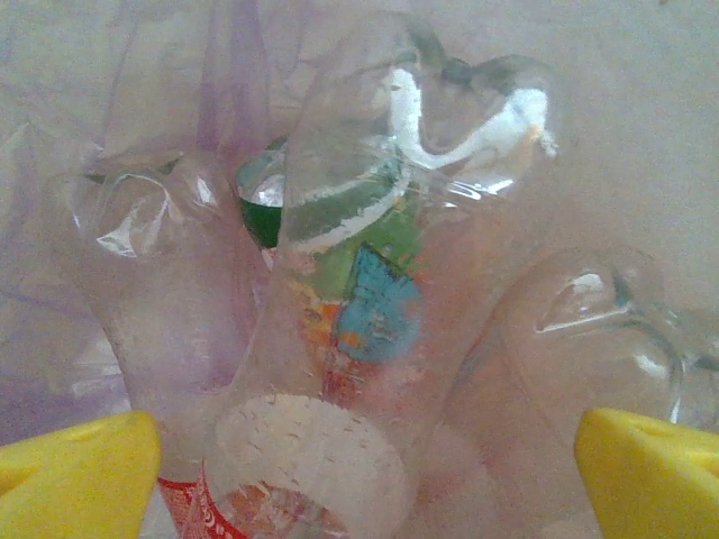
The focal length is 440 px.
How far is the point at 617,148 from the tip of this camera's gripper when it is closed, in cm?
41.3

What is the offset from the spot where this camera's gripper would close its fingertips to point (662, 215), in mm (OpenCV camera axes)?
(270, -83, 299)

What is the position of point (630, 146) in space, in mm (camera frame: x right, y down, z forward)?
(251, -113, 405)

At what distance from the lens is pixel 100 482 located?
0.075m

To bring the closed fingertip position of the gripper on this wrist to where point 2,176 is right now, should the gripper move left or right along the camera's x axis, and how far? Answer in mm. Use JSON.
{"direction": "left", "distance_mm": 226}

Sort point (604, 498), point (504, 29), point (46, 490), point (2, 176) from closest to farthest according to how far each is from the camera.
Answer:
point (46, 490), point (604, 498), point (2, 176), point (504, 29)

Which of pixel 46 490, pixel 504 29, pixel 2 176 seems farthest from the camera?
pixel 504 29

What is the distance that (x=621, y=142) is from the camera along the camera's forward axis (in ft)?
1.325

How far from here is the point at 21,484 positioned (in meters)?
0.065

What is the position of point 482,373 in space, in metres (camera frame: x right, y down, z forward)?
(0.048, 0.041, 0.172)

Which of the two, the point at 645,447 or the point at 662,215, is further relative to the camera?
the point at 662,215

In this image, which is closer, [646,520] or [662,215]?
[646,520]

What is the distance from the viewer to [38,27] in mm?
306

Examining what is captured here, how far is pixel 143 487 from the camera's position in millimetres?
89

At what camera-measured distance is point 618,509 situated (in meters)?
0.080

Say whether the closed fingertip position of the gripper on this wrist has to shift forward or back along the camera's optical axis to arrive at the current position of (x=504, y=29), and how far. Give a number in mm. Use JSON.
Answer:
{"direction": "forward", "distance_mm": 284}

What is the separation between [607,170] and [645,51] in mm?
129

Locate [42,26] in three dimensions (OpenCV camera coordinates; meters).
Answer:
(-0.222, -0.170, 0.306)

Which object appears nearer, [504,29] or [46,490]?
[46,490]

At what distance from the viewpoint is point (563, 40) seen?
15.44 inches

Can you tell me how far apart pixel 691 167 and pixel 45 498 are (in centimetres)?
52.2

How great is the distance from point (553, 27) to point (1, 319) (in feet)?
1.525

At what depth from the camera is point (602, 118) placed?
40.5 cm

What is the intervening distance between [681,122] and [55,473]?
53.8 centimetres

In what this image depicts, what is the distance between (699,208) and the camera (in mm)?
406
